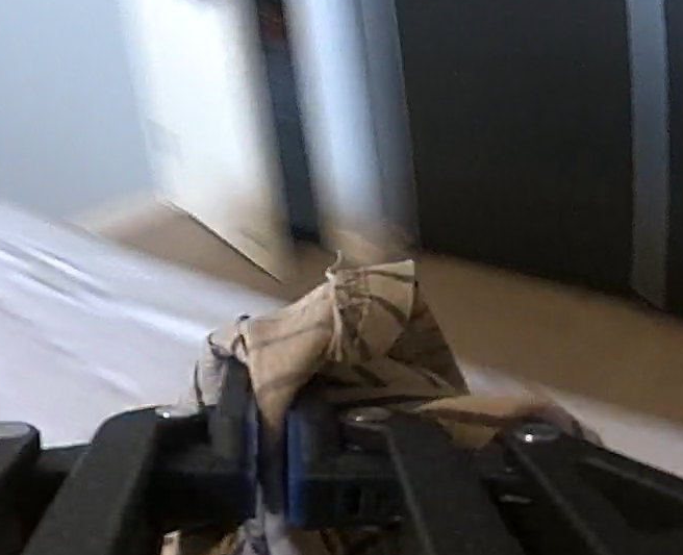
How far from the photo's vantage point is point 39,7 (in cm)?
221.8

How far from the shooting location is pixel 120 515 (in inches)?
2.84

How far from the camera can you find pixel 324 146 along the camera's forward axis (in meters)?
2.176

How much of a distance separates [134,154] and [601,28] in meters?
1.647

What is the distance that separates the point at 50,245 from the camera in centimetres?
115.6

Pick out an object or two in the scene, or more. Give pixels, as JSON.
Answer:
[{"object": "tan striped shirt", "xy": [342, 322]}]

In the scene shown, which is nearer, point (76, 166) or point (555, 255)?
point (555, 255)

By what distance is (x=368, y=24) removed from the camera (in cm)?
196.7

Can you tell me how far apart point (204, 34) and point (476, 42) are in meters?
0.834

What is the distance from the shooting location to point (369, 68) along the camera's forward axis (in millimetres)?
2011

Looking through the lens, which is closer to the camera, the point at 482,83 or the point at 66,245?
the point at 66,245

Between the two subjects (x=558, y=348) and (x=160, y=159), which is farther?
(x=160, y=159)

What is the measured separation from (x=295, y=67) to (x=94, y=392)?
153.1cm

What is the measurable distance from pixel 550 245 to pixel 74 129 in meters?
1.535

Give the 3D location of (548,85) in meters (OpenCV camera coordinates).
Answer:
(0.481, -0.430, 1.701)

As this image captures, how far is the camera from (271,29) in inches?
80.61

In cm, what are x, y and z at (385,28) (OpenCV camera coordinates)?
(12.4, -65.8, 198.6)

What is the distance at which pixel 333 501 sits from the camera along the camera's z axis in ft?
0.320
